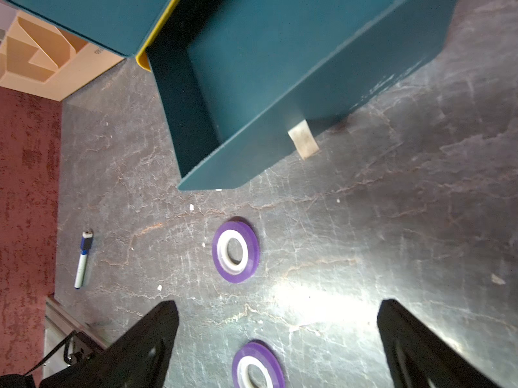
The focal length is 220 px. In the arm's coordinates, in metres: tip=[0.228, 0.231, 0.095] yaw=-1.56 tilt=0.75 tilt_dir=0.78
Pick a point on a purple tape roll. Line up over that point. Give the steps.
Purple tape roll: at (236, 272)
Spot straight below the gripper: (336, 266)
Gap right in the image: about -0.094 m
Gap up in the image: about -0.018 m
Image right, in the arm's axes = (cos(yaw), sin(yaw)) = (cos(-1.56), sin(-1.56)) = (0.011, -1.000)
Image up, in the arm's axes = (-sin(yaw), cos(yaw)) = (1.000, 0.011)
Move = gap right * image right + gap up * image up = -0.094 * (0.011, -1.000) + (-0.018) * (1.000, 0.011) = (-0.019, 0.094) m
Target = tip + move = (0.228, 0.231) + (-0.019, 0.094) = (0.209, 0.325) m
Distance to move = sqrt((-0.019)^2 + 0.094^2) = 0.096 m
Lined up before the move (within 0.02 m)? 0.096 >= 0.02, so no
